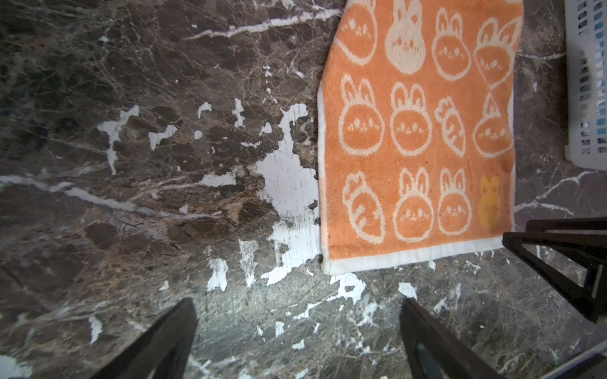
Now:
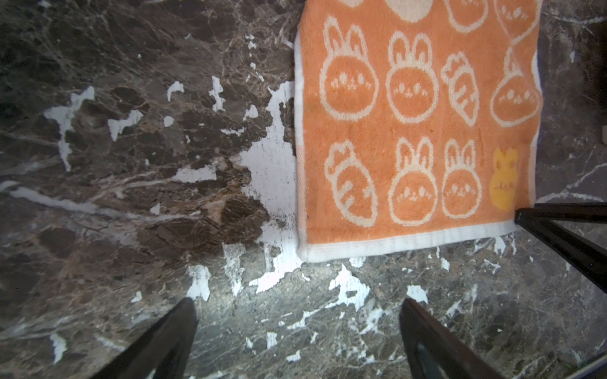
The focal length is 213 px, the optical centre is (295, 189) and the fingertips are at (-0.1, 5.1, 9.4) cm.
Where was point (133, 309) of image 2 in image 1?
[161, 296]
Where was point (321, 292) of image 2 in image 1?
[323, 286]
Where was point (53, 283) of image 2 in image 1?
[95, 271]
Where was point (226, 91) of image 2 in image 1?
[246, 110]
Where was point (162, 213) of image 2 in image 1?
[189, 212]
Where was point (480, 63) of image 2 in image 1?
[464, 106]
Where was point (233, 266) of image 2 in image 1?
[247, 260]
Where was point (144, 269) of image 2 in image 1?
[171, 261]
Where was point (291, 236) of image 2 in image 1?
[298, 235]
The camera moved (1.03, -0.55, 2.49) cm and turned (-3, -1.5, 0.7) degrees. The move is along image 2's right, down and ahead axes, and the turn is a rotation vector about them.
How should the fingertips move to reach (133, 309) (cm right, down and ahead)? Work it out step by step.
Match in image 1: (161, 296)
Lens distortion: small
With the camera's turn undone = (161, 296) rotated by (3, 1.5, -0.7) degrees = (173, 282)
Disparity in x = 173 - 133 = 40 px
Pixels from centre = 173 - 295 = -122 px
Depth = (focal length * move right - pixels from centre * move ahead) / disparity = (213 * 1.03 - (-122) * 2.49) / 40 = (219.39 - (-303.78)) / 40 = 523.17 / 40 = 13.1 cm
Right of the camera ≈ -10.0 cm
Down from the camera ≈ 6.9 cm
From the fingertips = (right, down, depth) - fingertips = (-10.0, 6.9, 13.1) - (-0.1, 5.1, 9.4) = (-9.9, 1.8, 3.7) cm
If I closed now, would that point be between the fingertips? no
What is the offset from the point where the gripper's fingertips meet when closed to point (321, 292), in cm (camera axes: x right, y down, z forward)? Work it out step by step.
Match in image 1: (323, 286)
Lens distortion: small
With the camera's turn undone = (323, 286) rotated by (3, 1.5, -0.7) degrees = (329, 273)
Disparity in y = 273 - 292 = -19 px
Pixels from centre = 273 - 189 = 84 px
Depth = (focal length * move down - pixels from centre * move ahead) / disparity = (213 * (-0.55) - 84 * 2.49) / (-19) = (-117.15 - 209.16) / (-19) = -326.31 / (-19) = 17.2 cm
Right of the camera ≈ 2.1 cm
Down from the camera ≈ 7.8 cm
From the fingertips = (right, down, depth) - fingertips = (2.1, 7.8, 17.2) - (-0.1, 5.1, 9.4) = (2.2, 2.7, 7.8) cm
If I closed now, would that point be between the fingertips? no
